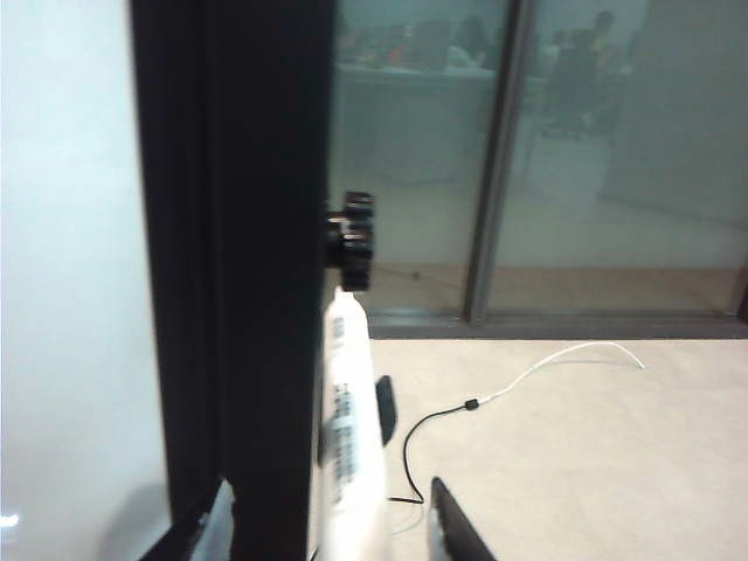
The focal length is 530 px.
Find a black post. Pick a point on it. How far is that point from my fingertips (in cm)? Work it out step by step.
Where the fingertips would meet: at (331, 485), depth ≈ 9.6 cm
Black post: at (233, 257), depth ≈ 10.3 cm
Ahead = object depth - fingertip depth = 10.3 - 9.6 = 0.7 cm
Right of the fingertips ≈ -2.0 cm
Down from the fingertips ≈ -4.1 cm
Total distance = √(ahead² + right² + down²) = √(0.7² + (-2.0)² + (-4.1)²) = 4.6 cm
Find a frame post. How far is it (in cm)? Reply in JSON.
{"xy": [233, 233], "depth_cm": 10.1}
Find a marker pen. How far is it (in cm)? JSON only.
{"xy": [350, 409], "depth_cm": 13.2}
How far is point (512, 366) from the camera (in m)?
1.754
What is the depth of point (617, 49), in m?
1.500
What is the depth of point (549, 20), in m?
1.448
